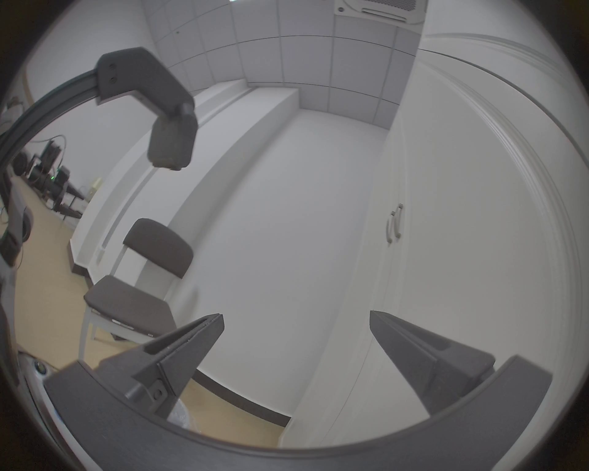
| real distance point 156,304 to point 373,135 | 7.9 ft. |
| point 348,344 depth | 1.3 ft. |
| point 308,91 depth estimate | 5.2 ft. |
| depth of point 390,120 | 4.9 ft. |
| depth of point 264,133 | 4.6 ft. |
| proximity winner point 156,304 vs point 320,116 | Point 156,304. |
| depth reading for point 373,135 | 5.1 ft. |
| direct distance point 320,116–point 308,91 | 1.3 ft. |
